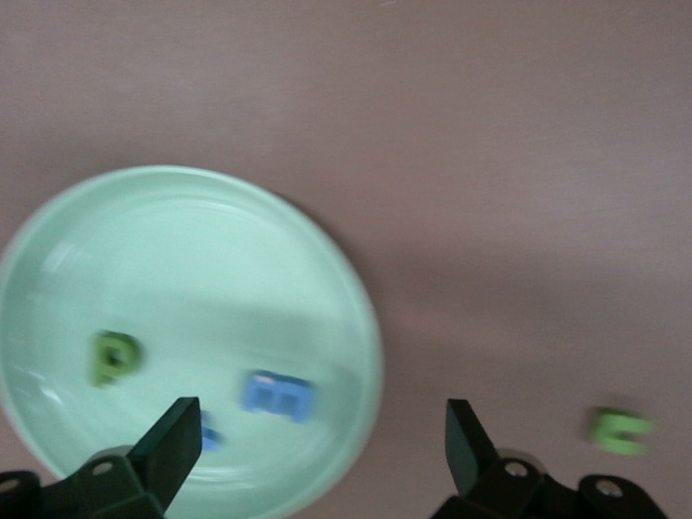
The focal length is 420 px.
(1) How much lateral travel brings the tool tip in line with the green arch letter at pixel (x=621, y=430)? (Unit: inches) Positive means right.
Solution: +6.7
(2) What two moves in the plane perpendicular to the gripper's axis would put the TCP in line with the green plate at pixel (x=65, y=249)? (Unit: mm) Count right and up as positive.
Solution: [-137, +65]
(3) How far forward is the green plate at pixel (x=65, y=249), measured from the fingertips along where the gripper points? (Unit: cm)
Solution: 5.7
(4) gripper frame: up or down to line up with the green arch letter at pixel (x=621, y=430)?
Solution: down
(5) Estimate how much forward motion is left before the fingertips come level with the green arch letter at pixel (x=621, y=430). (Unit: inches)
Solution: 3.0
